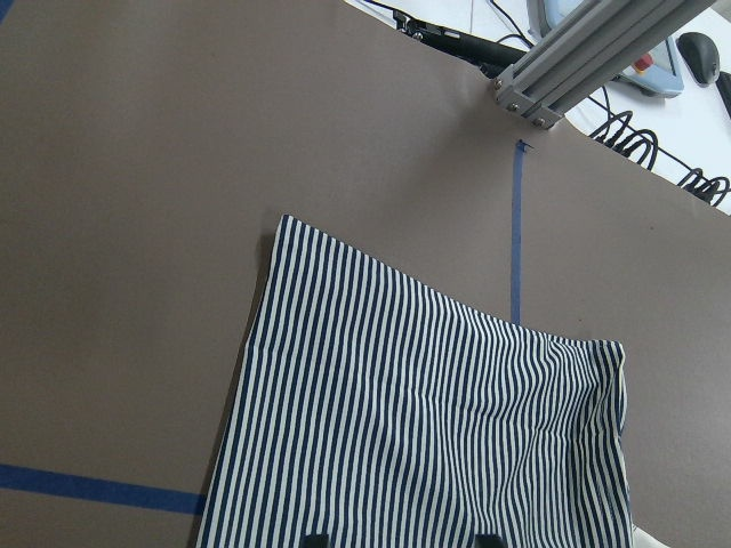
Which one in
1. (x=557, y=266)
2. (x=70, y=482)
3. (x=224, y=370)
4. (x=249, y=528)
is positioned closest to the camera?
(x=70, y=482)

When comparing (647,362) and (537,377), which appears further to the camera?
(647,362)

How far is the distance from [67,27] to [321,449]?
302 mm

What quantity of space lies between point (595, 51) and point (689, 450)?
35.5 cm

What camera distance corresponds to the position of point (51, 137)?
30.2 cm

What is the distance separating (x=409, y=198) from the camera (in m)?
0.414

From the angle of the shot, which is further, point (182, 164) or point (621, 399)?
point (621, 399)

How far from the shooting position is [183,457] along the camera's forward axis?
0.281m

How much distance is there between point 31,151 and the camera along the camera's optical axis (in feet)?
0.968

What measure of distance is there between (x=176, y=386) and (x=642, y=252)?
462mm

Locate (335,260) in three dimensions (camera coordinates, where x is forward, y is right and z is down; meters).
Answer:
(0.357, -0.021, -0.011)

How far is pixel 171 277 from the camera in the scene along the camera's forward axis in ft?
1.013

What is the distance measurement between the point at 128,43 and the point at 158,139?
0.071 metres

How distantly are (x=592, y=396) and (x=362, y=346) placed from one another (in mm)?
205

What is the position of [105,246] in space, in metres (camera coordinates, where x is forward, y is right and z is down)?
(0.297, -0.146, -0.017)

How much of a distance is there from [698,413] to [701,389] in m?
0.027

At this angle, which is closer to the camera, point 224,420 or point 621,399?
point 224,420

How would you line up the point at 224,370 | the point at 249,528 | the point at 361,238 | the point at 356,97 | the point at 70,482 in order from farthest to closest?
the point at 356,97 → the point at 361,238 → the point at 224,370 → the point at 249,528 → the point at 70,482

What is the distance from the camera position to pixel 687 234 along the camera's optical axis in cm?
58.6

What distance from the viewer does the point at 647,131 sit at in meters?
0.639

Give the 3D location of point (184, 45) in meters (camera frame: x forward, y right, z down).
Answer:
(0.364, -0.124, -0.159)

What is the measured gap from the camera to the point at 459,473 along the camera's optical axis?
1.152 feet

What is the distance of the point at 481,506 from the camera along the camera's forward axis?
1.152ft
